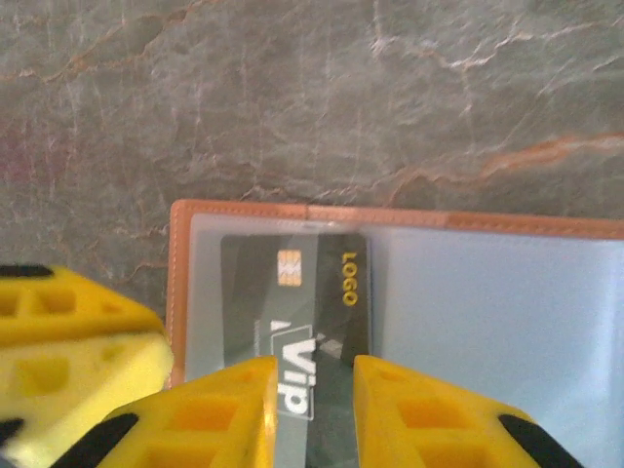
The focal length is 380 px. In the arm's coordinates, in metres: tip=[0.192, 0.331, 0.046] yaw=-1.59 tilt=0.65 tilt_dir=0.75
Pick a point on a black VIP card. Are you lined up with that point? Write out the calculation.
Black VIP card: pixel (293, 278)
Where the gripper would land if it went straight down: (354, 347)
Error right in the image ~ -0.021 m
Error up in the image ~ 0.020 m
Image right, in the arm's axes = (cos(yaw), sin(yaw)) = (cos(-1.59), sin(-1.59)) = (-0.019, -1.000)
Image up, in the arm's axes = (-sin(yaw), cos(yaw)) = (1.000, -0.019)
Move = error right * image right + error up * image up = -0.021 * (-0.019, -1.000) + 0.020 * (1.000, -0.019) = (0.020, 0.021) m
Target = tip + move = (0.192, 0.331) + (0.020, 0.021) = (0.212, 0.352) m
Length of the move = sqrt(0.020**2 + 0.021**2) = 0.029 m
Lined up (within 0.02 m)? 0.029 >= 0.02, so no
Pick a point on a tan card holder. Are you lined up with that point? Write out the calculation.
Tan card holder: pixel (487, 293)
Where the gripper would land if it went straight down: (354, 347)
Error right in the image ~ 0.037 m
Error up in the image ~ 0.018 m
Image right, in the arm's axes = (cos(yaw), sin(yaw)) = (cos(-1.59), sin(-1.59)) = (-0.019, -1.000)
Image up, in the arm's axes = (-sin(yaw), cos(yaw)) = (1.000, -0.019)
Move = error right * image right + error up * image up = 0.037 * (-0.019, -1.000) + 0.018 * (1.000, -0.019) = (0.017, -0.037) m
Target = tip + move = (0.192, 0.331) + (0.017, -0.037) = (0.209, 0.294) m
Length of the move = sqrt(0.017**2 + (-0.037)**2) = 0.041 m
Lined up (within 0.02 m)? 0.041 >= 0.02, so no
